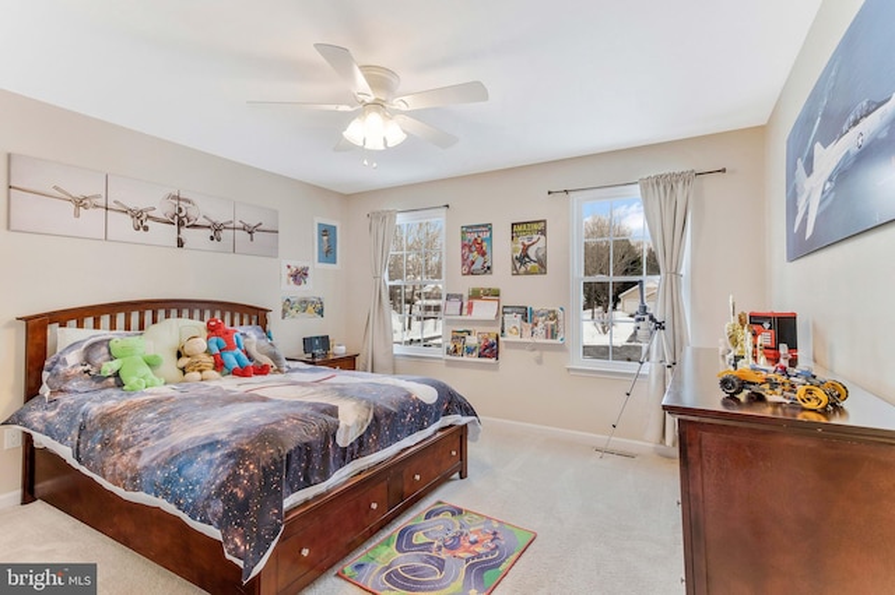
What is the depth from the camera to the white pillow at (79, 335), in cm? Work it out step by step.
Edges: (56, 351), (111, 330)
Physical span parallel to the image plane ~ 37.7 cm
Span in pixels = sqrt((111 - 56)**2 + (351 - 330)**2) = 59 px
Focal length ~ 420 px
Depth = focal length * physical span / span in pixels = 420 * 37.7 / 59 = 268.4 cm
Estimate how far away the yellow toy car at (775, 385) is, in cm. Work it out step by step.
Edges: (718, 375), (848, 397)
Physical span parallel to the image plane ~ 36.0 cm
Span in pixels = sqrt((848 - 718)**2 + (397 - 375)**2) = 132 px
Depth = focal length * physical span / span in pixels = 420 * 36.0 / 132 = 114.5 cm
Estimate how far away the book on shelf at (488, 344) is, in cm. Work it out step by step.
Edges: (488, 331), (488, 359)
Physical span parallel to the image plane ~ 27.2 cm
Span in pixels = 359 - 331 = 28 px
Depth = focal length * physical span / span in pixels = 420 * 27.2 / 28 = 408.0 cm
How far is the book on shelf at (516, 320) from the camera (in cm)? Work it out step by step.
Edges: (516, 305), (516, 340)
Physical span parallel to the image plane ~ 33.1 cm
Span in pixels = 340 - 305 = 35 px
Depth = focal length * physical span / span in pixels = 420 * 33.1 / 35 = 397.2 cm
